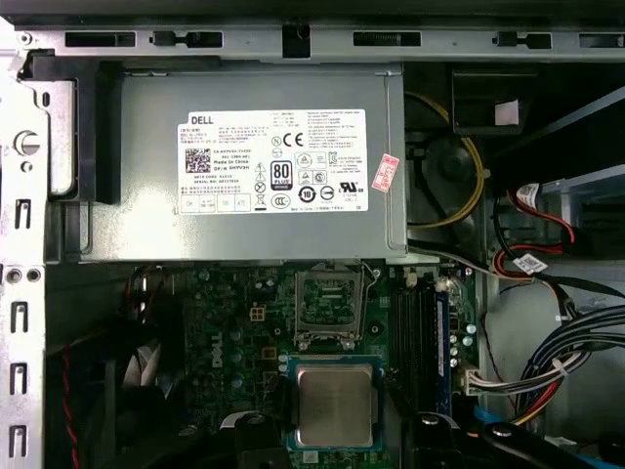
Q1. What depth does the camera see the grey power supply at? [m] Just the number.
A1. 0.159

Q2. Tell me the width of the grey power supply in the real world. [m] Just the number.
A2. 0.080

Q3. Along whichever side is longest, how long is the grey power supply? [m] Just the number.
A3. 0.116

